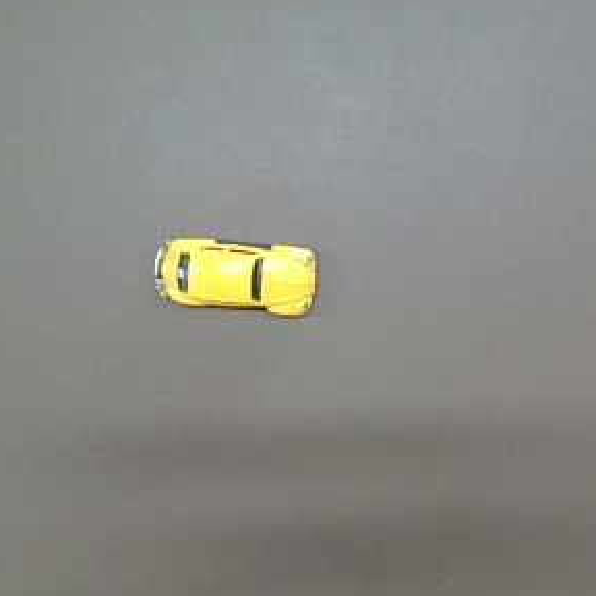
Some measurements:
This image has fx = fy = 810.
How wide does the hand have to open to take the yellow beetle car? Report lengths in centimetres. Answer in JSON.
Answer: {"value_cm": 4.3}
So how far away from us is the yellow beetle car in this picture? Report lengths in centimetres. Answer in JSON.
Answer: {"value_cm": 54.8}
